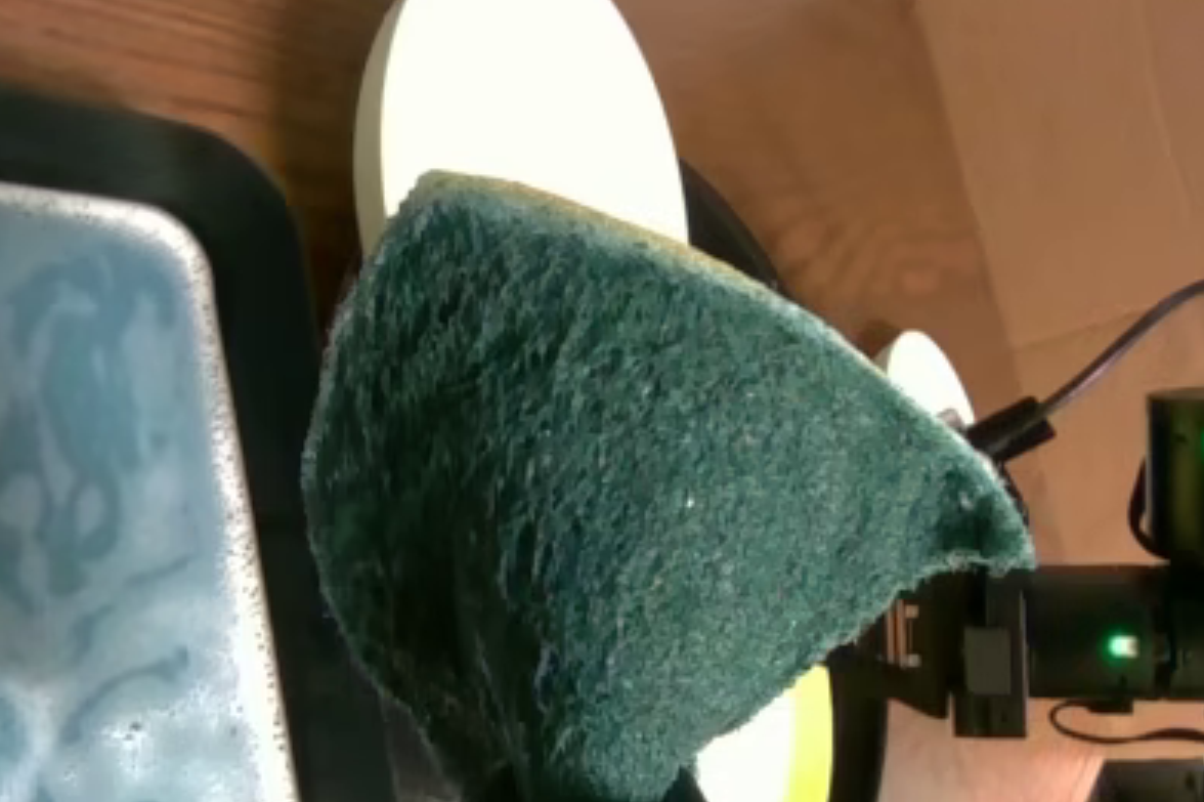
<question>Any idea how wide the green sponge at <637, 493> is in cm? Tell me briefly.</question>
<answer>Close to 5.3 centimeters.</answer>
